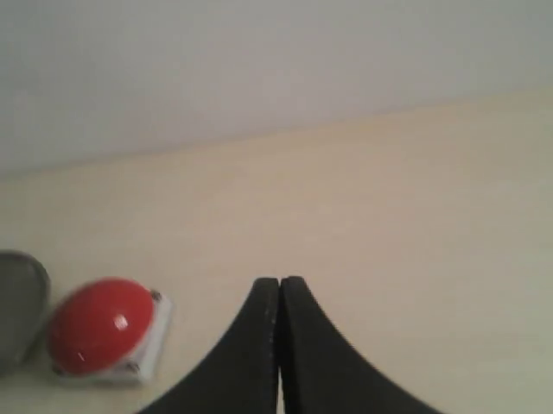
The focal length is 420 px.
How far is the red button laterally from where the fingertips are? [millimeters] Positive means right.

-141

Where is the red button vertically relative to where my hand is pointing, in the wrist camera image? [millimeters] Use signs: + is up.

-150

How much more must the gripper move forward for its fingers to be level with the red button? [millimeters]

191

